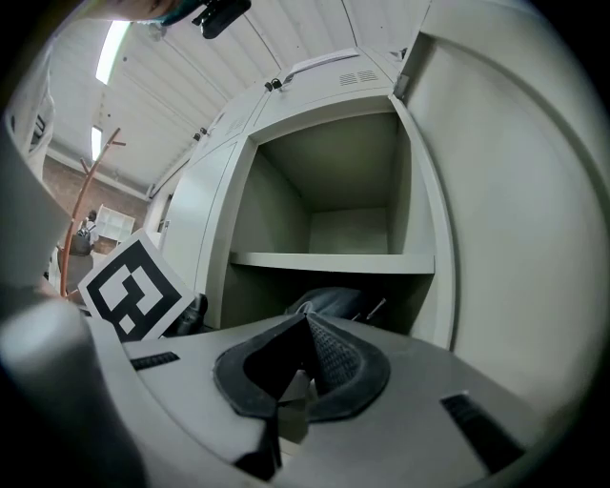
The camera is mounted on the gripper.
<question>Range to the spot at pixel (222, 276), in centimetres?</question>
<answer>approximately 19 centimetres</answer>
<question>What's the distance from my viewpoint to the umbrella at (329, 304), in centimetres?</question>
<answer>approximately 15 centimetres</answer>
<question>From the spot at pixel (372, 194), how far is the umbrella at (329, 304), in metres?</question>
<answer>approximately 0.40 metres</answer>
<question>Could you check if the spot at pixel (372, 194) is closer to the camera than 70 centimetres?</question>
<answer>yes</answer>
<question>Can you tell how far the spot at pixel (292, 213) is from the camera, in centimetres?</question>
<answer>approximately 44 centimetres</answer>
